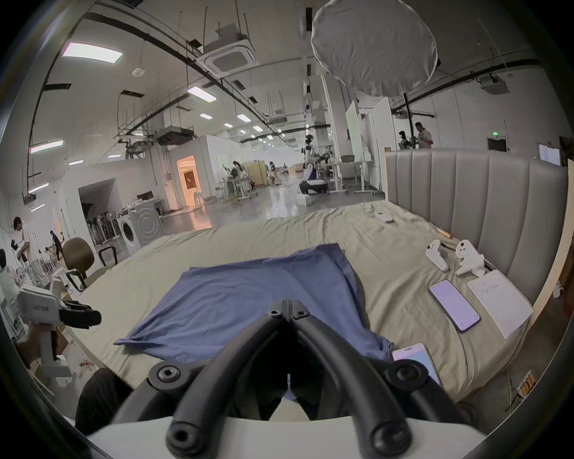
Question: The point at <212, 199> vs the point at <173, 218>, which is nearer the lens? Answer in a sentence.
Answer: Between the point at <212, 199> and the point at <173, 218>, the one more in the foreground is the point at <173, 218>.

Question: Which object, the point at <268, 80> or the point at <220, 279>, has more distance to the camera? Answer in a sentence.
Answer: When the point at <268, 80> and the point at <220, 279> are compared by camera distance, the farther is the point at <268, 80>.

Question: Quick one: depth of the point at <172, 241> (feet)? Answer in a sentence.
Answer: From the lens, the point at <172, 241> is about 3.7 feet away.

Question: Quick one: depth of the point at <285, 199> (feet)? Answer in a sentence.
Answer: Along the camera's viewing axis, the point at <285, 199> is 14.5 feet out.

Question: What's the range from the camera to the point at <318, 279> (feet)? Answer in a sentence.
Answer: From the viewpoint of this photo, the point at <318, 279> is 1.6 feet away.

